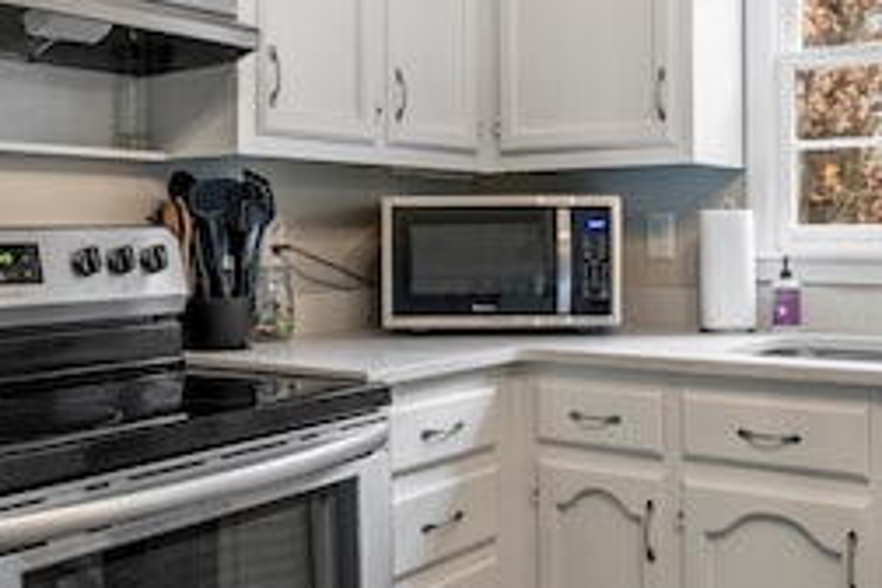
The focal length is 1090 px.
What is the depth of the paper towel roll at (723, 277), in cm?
266.2
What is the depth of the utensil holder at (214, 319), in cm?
231.8
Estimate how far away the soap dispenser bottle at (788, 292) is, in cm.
266.0
